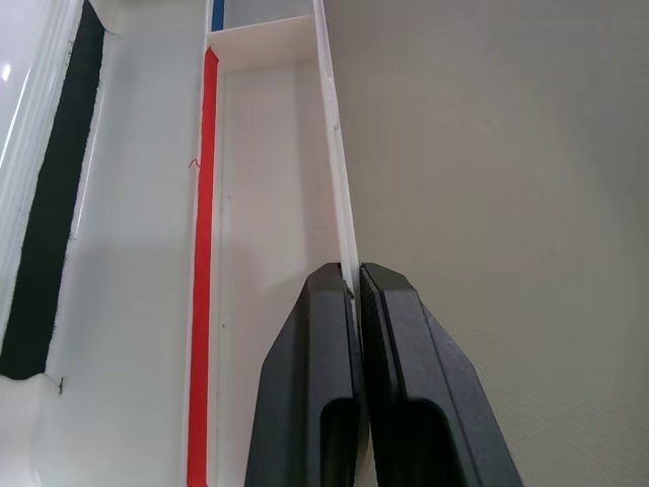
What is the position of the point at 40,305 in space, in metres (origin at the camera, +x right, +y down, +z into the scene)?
(-0.080, 0.017, 0.111)

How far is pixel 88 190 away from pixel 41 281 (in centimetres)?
3.6

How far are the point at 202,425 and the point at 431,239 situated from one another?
0.254 feet

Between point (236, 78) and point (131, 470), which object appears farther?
point (236, 78)

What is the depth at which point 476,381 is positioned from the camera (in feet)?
0.21

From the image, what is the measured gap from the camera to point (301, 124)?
0.14 meters

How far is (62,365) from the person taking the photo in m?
0.11

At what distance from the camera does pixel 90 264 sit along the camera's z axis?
12.3 centimetres

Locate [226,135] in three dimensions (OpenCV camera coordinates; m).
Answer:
(-0.034, -0.038, 0.137)

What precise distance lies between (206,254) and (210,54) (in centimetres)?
7.4

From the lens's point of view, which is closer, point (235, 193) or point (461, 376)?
point (461, 376)

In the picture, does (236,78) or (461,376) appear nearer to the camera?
(461,376)

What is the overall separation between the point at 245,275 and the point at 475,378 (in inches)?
2.83

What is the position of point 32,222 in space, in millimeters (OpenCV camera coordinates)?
(-82, -7, 111)

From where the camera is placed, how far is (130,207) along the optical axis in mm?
129

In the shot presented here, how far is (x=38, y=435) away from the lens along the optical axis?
4.21 inches

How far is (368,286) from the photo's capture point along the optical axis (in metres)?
0.08

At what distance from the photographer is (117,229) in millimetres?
126

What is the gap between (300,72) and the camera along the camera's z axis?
14.2 cm

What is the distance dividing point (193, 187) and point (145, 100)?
4.4 cm

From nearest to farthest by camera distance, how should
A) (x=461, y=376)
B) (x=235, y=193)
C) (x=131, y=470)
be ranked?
(x=461, y=376) < (x=131, y=470) < (x=235, y=193)

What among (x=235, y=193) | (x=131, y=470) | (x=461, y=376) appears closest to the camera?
(x=461, y=376)

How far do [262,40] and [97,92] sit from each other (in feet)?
0.21
